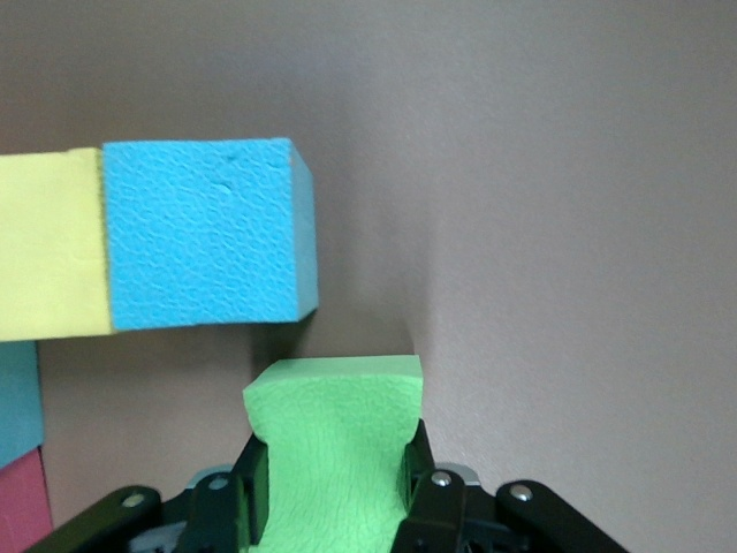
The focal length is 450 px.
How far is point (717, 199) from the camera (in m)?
0.205
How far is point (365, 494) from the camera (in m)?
0.135
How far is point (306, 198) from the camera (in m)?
0.180
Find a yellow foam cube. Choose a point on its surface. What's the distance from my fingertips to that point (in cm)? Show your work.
Where the fingertips would meet: at (341, 440), depth ≈ 16.4 cm
Yellow foam cube: at (52, 218), depth ≈ 13.8 cm
Ahead = object depth - fingertip depth = 13.8 - 16.4 = -2.6 cm
Right of the fingertips ≈ -8.9 cm
Down from the fingertips ≈ -7.9 cm
Total distance = √(ahead² + right² + down²) = √((-2.6)² + (-8.9)² + (-7.9)²) = 12.2 cm
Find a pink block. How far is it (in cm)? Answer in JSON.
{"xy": [24, 500], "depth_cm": 18.8}
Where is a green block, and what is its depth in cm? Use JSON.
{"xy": [336, 419], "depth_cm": 13.7}
